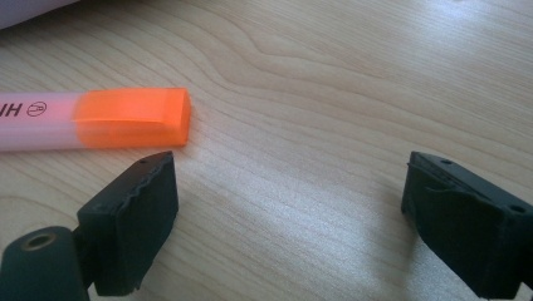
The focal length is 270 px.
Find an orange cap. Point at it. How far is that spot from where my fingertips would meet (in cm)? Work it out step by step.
Where the fingertips would meet: at (287, 166), depth ≈ 11.2 cm
Orange cap: at (137, 116), depth ≈ 10.3 cm
Forward = object depth - fingertip depth = 10.3 - 11.2 = -0.9 cm
Right of the fingertips ≈ -5.7 cm
Down from the fingertips ≈ -1.9 cm
Straight-line distance = √(forward² + right² + down²) = √((-0.9)² + (-5.7)² + (-1.9)²) = 6.1 cm
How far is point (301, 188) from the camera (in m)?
0.105
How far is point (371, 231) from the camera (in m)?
0.098
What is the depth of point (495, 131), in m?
0.117
